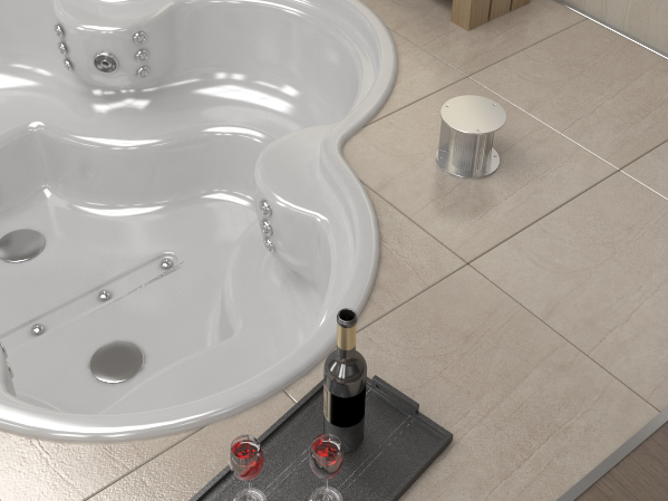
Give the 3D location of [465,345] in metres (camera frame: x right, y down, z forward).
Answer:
(0.25, 0.18, 1.91)

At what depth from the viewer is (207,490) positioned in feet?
5.41

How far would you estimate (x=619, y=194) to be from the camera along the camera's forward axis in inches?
88.0

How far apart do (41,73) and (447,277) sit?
176 cm

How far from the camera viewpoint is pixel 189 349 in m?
2.73

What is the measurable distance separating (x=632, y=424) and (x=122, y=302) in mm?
1576

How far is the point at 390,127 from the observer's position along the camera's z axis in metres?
2.41

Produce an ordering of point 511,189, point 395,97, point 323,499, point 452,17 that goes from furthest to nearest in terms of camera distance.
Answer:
point 452,17
point 395,97
point 511,189
point 323,499

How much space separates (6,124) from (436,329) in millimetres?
1742

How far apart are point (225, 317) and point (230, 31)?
98 centimetres

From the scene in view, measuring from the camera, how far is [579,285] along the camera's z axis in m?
2.03

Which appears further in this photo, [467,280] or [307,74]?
[307,74]

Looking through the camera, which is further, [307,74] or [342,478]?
[307,74]

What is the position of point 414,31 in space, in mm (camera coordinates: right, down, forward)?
(225, -613, 2741)

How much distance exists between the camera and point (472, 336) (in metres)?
1.92

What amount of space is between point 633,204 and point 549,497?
0.81 metres

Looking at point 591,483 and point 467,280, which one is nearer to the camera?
point 591,483

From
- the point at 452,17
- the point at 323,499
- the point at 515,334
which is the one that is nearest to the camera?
the point at 323,499

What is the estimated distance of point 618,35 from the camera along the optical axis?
2.74 metres

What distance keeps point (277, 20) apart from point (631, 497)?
1.84 meters

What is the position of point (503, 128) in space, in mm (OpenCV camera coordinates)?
(417, -299, 2415)

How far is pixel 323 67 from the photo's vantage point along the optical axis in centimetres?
296

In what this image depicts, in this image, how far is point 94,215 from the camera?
3.12m
